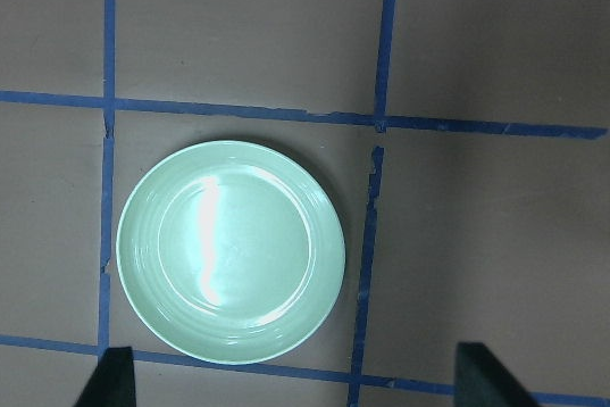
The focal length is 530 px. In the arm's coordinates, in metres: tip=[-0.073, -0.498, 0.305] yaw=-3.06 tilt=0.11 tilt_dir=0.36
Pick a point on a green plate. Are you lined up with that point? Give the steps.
Green plate: at (230, 252)
Going straight down, the gripper lands at: (299, 185)
Error right in the image ≈ -0.064 m
Error up in the image ≈ -0.063 m
Image right, in the arm's axes = (cos(yaw), sin(yaw)) = (cos(-3.06), sin(-3.06)) = (-0.997, -0.082)
Image up, in the arm's axes = (-sin(yaw), cos(yaw)) = (0.082, -0.997)
Move = error right × image right + error up × image up = -0.064 × (-0.997, -0.082) + (-0.063) × (0.082, -0.997) = (0.059, 0.068) m
Target = tip + move = (-0.073, -0.498) + (0.059, 0.068) = (-0.014, -0.430) m
Distance to move = √(0.059² + 0.068²) = 0.090 m
Lined up (within 0.02 m)? 0.090 ≥ 0.02, so no
